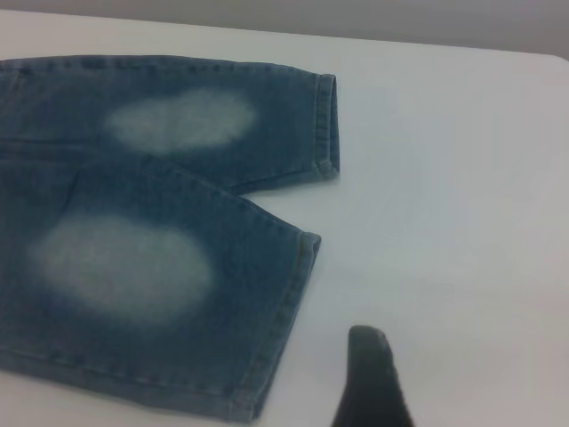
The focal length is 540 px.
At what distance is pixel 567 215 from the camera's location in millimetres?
543

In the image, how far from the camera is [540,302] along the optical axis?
19.21 inches

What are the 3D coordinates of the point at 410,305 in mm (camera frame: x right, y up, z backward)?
(117, -79, -489)

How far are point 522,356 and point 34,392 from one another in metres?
0.399

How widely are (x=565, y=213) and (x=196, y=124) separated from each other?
15.54 inches

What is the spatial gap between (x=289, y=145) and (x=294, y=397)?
26.8 centimetres

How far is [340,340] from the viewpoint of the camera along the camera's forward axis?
0.470 m

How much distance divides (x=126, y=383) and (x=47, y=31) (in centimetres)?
55.2

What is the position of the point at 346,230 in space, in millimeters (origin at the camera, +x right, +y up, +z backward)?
(66, -12, -541)

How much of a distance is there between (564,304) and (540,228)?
85mm

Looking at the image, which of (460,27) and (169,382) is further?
(460,27)

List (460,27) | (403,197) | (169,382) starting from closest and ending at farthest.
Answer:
(169,382) → (403,197) → (460,27)

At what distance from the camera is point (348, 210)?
557 millimetres

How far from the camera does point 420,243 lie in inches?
20.86

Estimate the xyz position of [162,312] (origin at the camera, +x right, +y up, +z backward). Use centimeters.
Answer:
(-10.1, -8.1, -46.4)

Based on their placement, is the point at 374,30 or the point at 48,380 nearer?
the point at 48,380

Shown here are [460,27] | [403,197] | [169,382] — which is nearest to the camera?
[169,382]

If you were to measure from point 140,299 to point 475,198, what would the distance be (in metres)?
0.347

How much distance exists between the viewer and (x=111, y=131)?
0.592 meters

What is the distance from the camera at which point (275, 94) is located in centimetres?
63.0

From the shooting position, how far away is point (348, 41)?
0.729 m

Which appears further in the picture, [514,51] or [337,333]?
[514,51]

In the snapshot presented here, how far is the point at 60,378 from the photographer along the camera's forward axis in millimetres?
435
